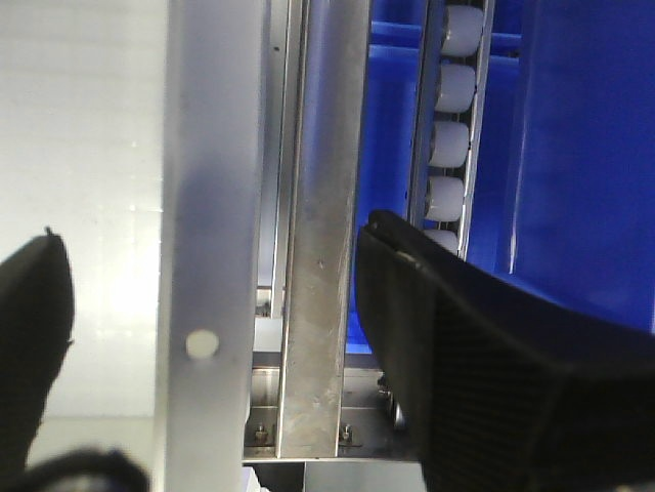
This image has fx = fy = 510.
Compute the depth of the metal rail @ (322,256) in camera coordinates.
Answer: 27.4 cm
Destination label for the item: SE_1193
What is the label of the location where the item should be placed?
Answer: SE_1193
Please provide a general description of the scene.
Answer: The view shows upright metal strips beside a pale, shiny surface on the left, with bright blue plastic on the right. A row of white rollers is set in a metal track in front of the blue plastic. Dark gripper fingers appear at the left and right of the image.
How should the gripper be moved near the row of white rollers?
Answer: Slowly, avoiding contact with the rollers.
